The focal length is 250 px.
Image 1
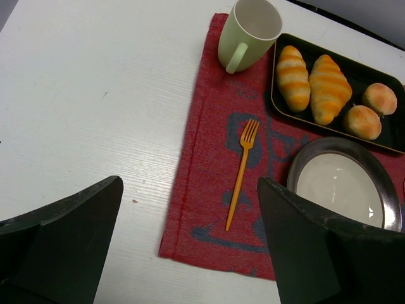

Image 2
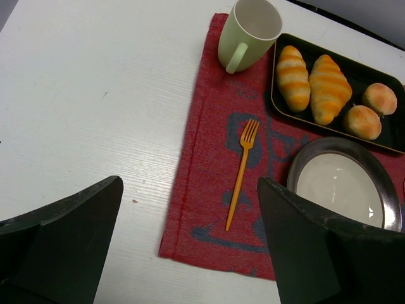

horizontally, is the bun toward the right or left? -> right
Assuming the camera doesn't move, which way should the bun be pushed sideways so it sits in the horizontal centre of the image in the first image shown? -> left
